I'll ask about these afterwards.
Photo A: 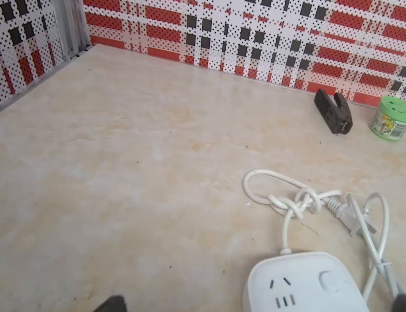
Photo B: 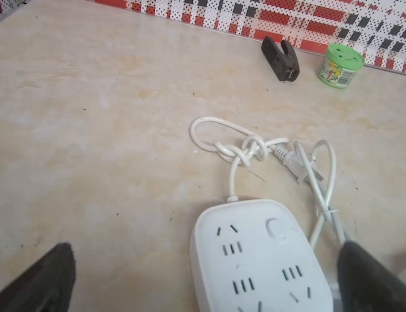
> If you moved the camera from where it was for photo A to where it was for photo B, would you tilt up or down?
Down
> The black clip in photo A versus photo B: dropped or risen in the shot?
Dropped
